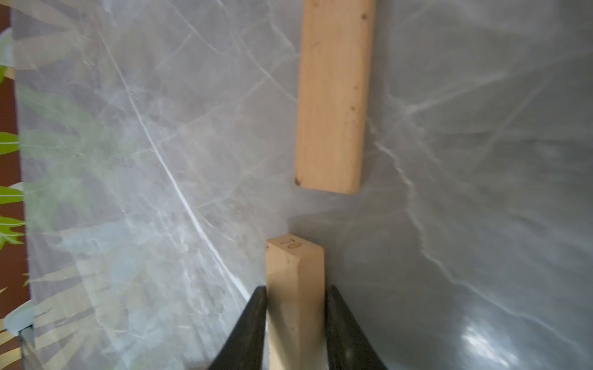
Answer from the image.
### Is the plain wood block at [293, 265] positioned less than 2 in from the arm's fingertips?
yes

